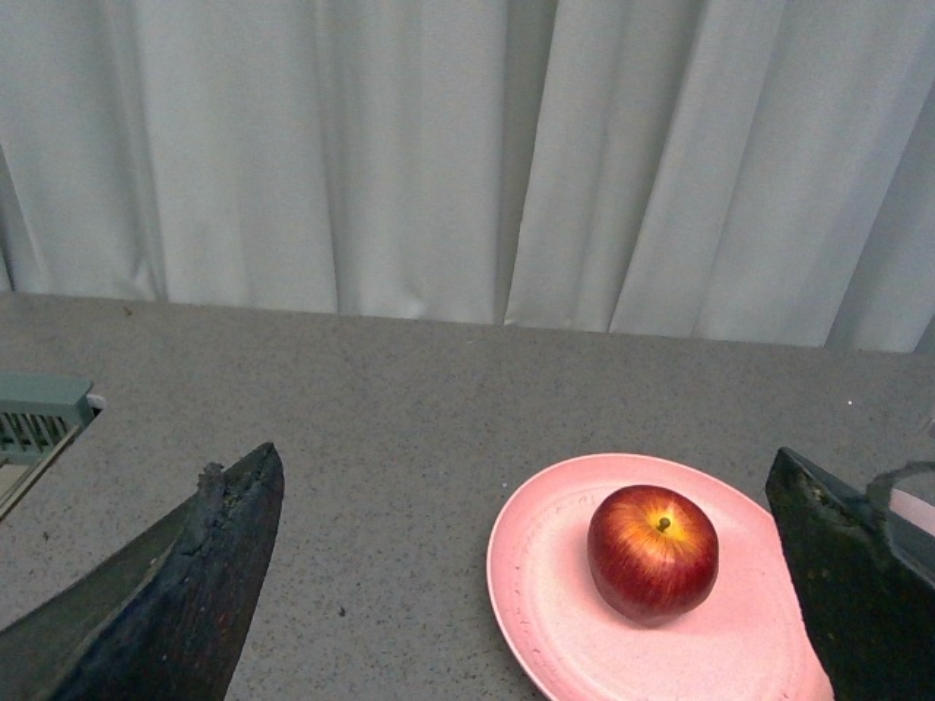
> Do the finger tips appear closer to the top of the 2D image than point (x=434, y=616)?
Yes.
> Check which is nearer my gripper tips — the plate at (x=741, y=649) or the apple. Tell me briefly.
The nearer one: the apple.
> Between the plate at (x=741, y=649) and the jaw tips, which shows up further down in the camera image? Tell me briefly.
The plate at (x=741, y=649) is further down in the camera image.
